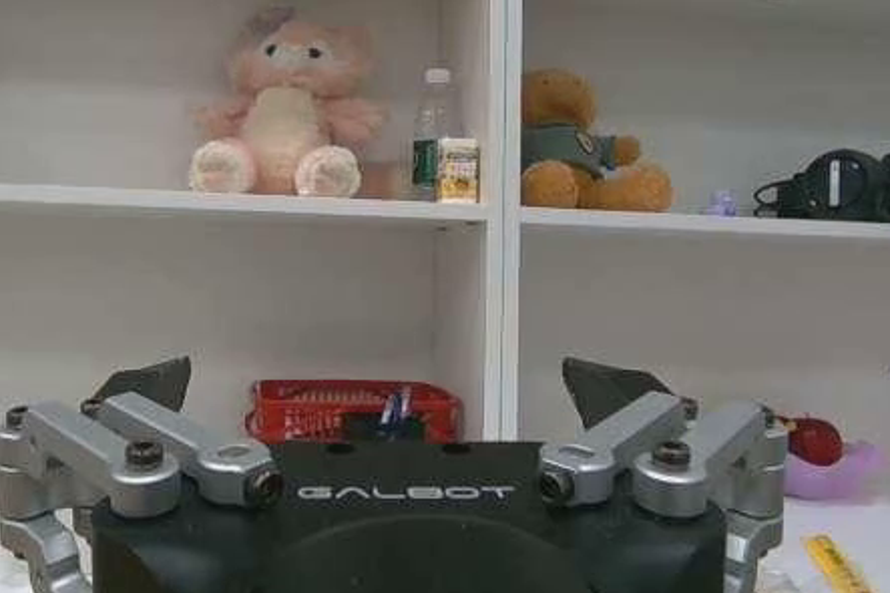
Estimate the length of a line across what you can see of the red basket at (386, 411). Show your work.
Physical span ≈ 24.3 cm
Opposite edges: (252, 411), (459, 411)
Apparent span = 459 − 252 = 207 px
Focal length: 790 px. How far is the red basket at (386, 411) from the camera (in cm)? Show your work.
Depth = focal length × physical span ÷ apparent span = 790 × 24.3 ÷ 207 = 92.7 cm
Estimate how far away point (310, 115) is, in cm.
98.5
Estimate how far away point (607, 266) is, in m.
1.15
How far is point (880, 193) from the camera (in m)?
0.97
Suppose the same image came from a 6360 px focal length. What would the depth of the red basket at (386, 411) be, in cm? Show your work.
Depth = focal length × physical span ÷ apparent span = 6360 × 24.3 ÷ 207 = 746.6 cm
